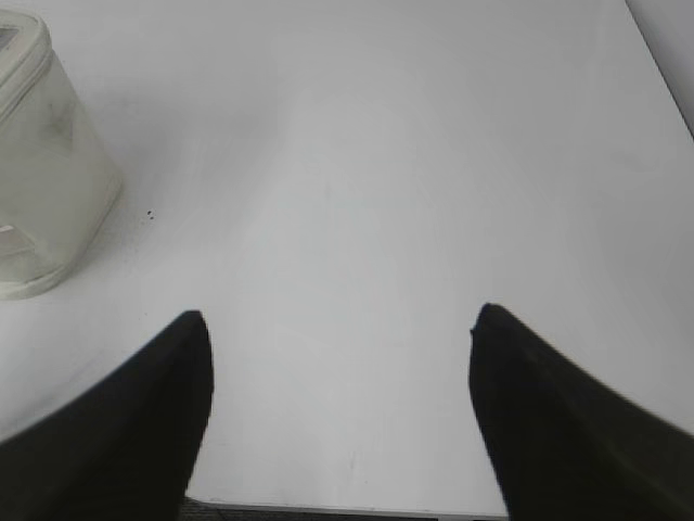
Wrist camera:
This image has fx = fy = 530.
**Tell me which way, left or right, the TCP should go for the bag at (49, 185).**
Left.

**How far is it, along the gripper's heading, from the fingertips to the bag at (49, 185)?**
~24.1 centimetres.

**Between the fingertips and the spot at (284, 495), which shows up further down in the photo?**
The spot at (284, 495).

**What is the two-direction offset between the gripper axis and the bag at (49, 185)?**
Left 18.9 centimetres, down 3.9 centimetres.

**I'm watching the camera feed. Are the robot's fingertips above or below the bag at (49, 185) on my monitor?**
Below.

